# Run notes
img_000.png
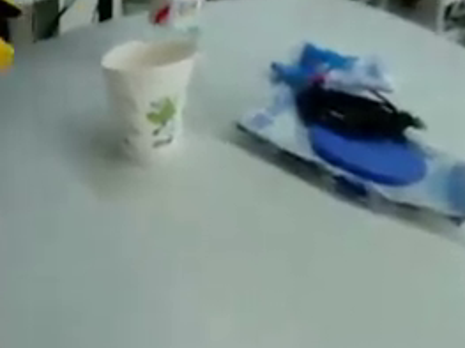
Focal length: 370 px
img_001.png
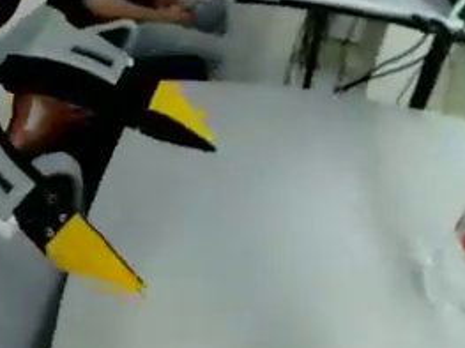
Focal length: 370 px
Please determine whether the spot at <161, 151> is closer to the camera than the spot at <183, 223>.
no
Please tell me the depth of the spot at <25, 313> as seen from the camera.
It's about 8.7 in away.
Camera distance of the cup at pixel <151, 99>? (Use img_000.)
I'd say 10.2 in.
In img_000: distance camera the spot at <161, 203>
That's 10.1 in.
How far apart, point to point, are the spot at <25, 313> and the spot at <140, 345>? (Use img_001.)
About 3.6 in apart.
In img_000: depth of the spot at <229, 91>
Looks like 16.0 in.
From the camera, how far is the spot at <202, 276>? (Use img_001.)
Approximately 10.2 in.
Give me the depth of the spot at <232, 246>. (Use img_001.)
The camera is 11.1 in from the spot at <232, 246>.
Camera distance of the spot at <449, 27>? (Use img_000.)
About 87.4 in.
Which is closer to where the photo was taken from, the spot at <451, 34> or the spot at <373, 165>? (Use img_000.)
The spot at <373, 165> is in front.
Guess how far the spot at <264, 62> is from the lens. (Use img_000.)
Somewhere near 19.4 in.
